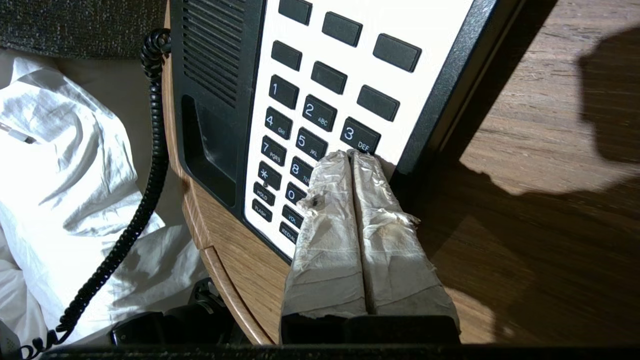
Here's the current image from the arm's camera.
Please report how much more distance separates the camera from pixel <224, 239> than from the keys at <311, 143>.
roughly 132 mm
Does pixel <361, 89> lie beyond 80 mm of the camera? Reply YES or NO.
YES
Estimate the distance between the camera and pixel <444, 210>.
roughly 142 mm
Which of pixel <162, 51> and pixel <403, 200> is at the greater distance from the camera?
pixel <162, 51>
How far away does pixel <109, 110> sit from the point where this was shot?
roughly 443 mm
